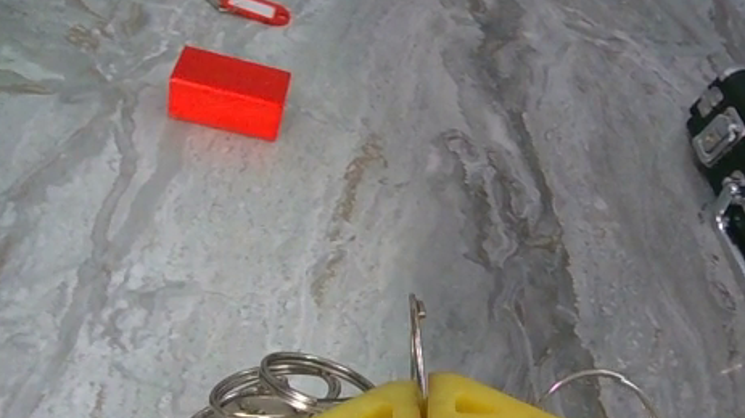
Q: Planning a pinch grasp on the red block at [227, 92]: how wide is it in cm? No need to be exact. Tell me briefly.
A: 4 cm, roughly.
Q: Report the point-to-point distance between the red block at [227, 92] and the red-and-white key at [250, 7]. In cm, please. No need to be exact. Tell me briefly.
A: About 12 cm apart.
Q: Figure out the length of the red block at [227, 92]. In cm, please. No need to be exact. Tell me briefly.
A: close to 6 cm
